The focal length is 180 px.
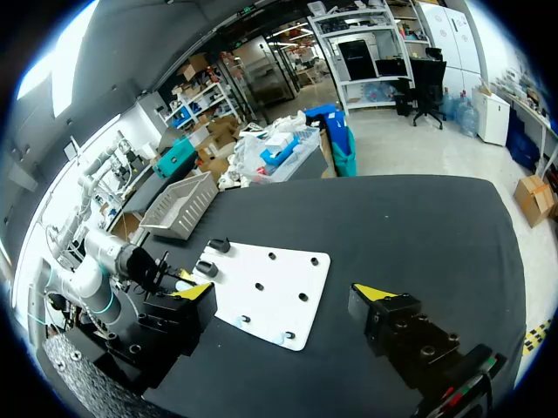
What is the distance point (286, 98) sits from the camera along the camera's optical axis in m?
4.51

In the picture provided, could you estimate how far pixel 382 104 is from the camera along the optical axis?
2.11 meters

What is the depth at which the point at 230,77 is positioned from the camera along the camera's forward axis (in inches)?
96.64

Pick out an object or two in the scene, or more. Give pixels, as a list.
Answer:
- grey slatted basket (184, 202)

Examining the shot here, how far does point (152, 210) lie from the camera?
2.160 ft

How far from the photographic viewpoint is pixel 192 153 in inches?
54.06

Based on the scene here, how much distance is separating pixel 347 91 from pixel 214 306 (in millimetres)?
3401

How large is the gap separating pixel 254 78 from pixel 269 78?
481 millimetres

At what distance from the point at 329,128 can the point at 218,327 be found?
127.5cm

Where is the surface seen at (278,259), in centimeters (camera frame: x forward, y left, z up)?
(32.2, 0.8, -7.2)

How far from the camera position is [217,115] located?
3270 mm

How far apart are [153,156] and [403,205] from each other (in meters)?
4.98

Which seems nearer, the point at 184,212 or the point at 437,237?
the point at 437,237

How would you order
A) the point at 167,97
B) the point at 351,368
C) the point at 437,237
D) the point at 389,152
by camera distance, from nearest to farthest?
the point at 351,368 → the point at 437,237 → the point at 389,152 → the point at 167,97

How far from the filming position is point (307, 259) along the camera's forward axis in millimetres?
298

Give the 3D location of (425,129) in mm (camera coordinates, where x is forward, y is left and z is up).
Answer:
(1583, -1777, 1121)

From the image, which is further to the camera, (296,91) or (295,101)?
(296,91)

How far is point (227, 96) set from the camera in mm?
2808
